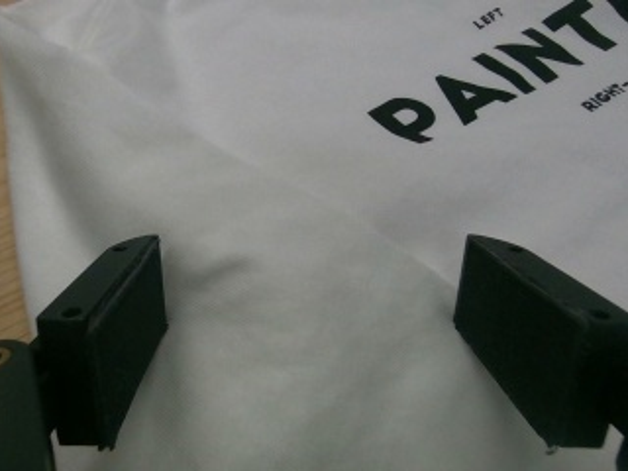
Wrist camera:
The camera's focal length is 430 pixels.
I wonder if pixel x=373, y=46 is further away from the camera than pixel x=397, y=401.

Yes.

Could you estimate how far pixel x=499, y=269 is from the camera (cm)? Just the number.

8.3

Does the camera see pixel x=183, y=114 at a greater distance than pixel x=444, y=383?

Yes.

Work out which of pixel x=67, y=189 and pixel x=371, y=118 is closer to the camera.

pixel x=67, y=189

